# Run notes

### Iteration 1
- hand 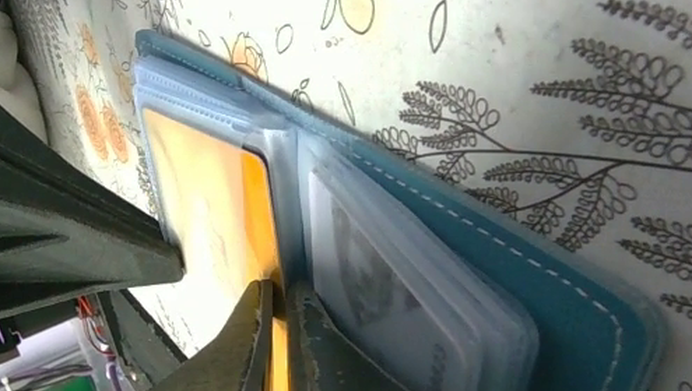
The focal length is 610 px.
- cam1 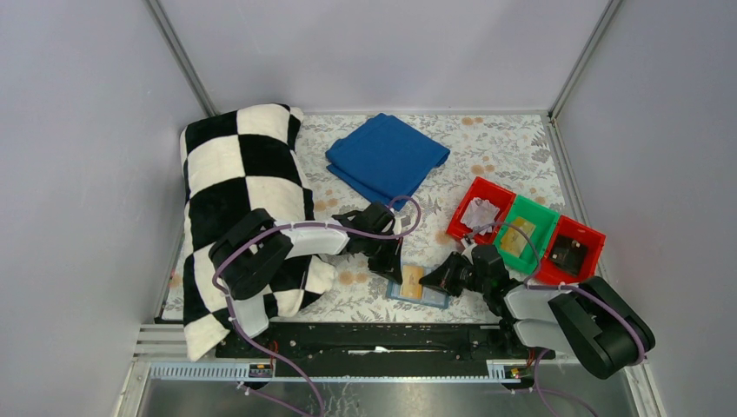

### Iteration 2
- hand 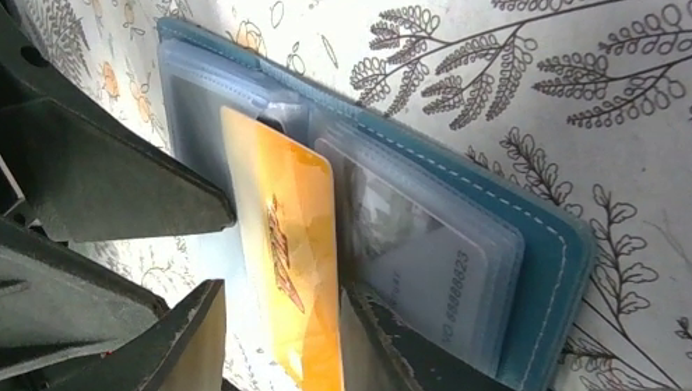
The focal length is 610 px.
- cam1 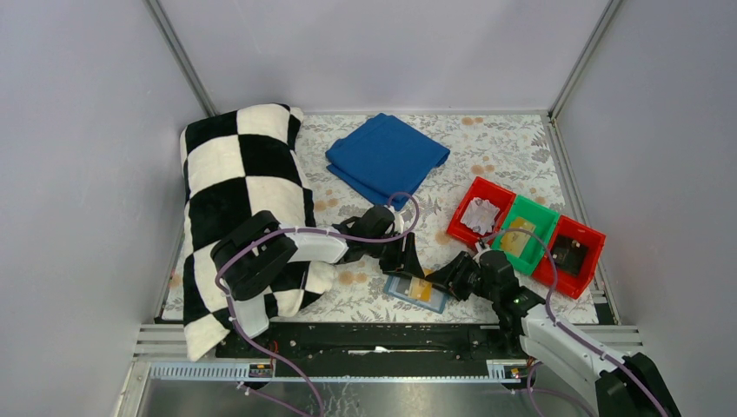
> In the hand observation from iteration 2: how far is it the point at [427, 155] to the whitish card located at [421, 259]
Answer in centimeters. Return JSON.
{"result_cm": 2}
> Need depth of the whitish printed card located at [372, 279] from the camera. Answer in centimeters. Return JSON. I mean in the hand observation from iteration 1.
{"result_cm": 12}
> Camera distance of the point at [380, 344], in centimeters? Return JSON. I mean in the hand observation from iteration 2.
{"result_cm": 10}
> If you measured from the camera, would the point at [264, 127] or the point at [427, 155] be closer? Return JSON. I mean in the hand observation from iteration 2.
{"result": "point at [427, 155]"}
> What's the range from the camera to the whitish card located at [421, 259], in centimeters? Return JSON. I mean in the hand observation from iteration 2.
{"result_cm": 13}
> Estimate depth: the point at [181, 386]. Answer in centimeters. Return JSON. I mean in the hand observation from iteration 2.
{"result_cm": 9}
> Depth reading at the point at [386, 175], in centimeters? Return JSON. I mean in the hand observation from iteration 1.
{"result_cm": 11}
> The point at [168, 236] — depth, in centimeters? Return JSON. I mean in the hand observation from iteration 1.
{"result_cm": 18}
